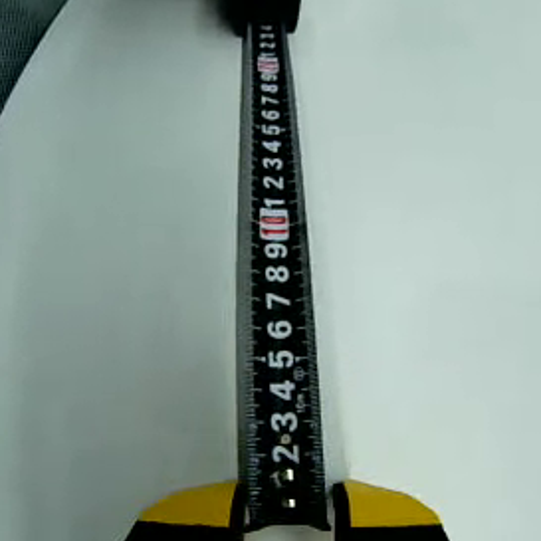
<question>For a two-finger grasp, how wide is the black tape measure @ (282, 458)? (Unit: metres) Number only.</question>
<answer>0.024</answer>
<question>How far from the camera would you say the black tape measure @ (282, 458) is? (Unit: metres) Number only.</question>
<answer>0.116</answer>
